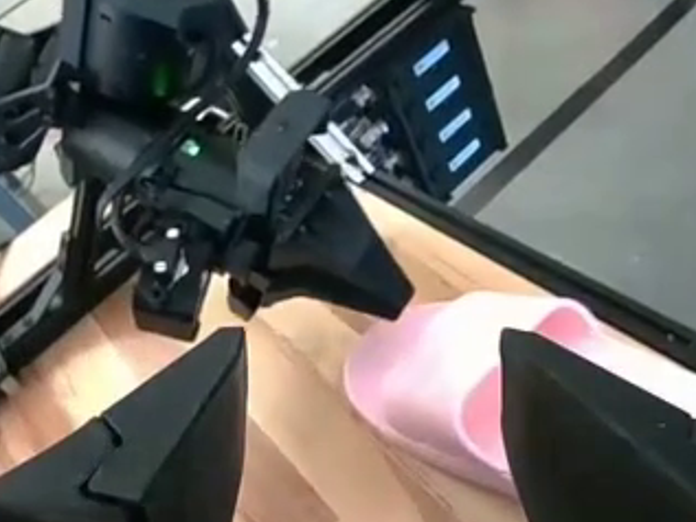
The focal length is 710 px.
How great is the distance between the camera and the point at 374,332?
440 mm

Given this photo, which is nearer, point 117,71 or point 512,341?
point 512,341

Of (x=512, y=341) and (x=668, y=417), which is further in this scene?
(x=512, y=341)

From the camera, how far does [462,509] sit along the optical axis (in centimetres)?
37.2

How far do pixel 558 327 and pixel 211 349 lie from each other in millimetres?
285

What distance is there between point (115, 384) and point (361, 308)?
23.0 centimetres

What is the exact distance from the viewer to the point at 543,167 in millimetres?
1695

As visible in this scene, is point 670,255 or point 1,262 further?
point 670,255

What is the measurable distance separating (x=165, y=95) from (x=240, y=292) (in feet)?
0.377

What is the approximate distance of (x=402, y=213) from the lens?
0.525 meters

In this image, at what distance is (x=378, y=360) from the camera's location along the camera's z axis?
409 millimetres

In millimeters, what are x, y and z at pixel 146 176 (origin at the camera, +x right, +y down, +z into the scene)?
(-100, -42, 348)

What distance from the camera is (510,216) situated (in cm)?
163.5

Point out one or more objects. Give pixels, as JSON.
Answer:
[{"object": "pink slide", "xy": [490, 398]}]

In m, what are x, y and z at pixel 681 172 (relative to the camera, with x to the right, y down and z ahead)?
(0.712, -0.191, 1.540)

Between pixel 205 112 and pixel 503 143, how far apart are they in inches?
19.47

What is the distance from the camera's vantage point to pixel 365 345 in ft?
1.419

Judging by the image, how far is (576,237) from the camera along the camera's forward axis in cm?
153.1
